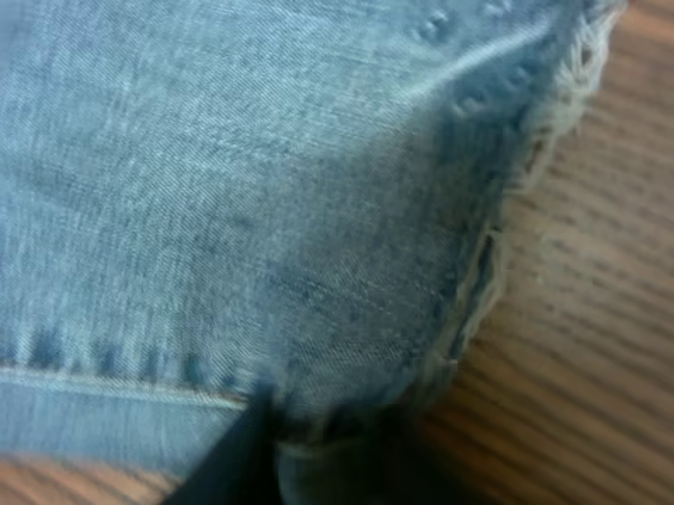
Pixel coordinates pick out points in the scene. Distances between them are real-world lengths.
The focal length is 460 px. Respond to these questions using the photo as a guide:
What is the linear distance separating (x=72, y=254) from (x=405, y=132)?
0.276 feet

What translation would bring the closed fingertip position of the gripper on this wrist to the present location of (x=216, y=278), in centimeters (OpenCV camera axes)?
(-2.3, -2.9, 0.6)

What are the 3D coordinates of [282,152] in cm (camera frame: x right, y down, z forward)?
(-1.2, -2.2, 9.8)

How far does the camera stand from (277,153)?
0.323ft

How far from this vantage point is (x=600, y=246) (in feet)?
0.294

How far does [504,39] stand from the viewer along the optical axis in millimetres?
89

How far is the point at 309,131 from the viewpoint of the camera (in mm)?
97

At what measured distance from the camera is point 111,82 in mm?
108

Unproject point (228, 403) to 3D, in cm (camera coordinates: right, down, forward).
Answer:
(-2.4, 3.4, 10.0)

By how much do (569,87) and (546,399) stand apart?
61mm

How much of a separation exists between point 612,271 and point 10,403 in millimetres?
141

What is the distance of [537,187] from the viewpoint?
90 mm

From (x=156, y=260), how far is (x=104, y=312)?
0.061 feet

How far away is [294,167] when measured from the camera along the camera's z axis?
0.320 ft

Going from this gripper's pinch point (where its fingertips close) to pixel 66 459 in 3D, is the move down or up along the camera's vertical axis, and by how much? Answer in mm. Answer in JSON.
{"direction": "down", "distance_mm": 19}

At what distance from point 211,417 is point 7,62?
105 mm

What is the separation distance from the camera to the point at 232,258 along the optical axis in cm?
10.0

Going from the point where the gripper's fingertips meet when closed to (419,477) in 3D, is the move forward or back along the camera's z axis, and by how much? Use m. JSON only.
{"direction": "back", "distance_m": 0.033}

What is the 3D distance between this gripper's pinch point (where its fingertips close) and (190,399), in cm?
3.0

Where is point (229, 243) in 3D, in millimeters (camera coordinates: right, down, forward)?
(-24, -2, 100)

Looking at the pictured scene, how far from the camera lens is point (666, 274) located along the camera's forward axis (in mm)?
87
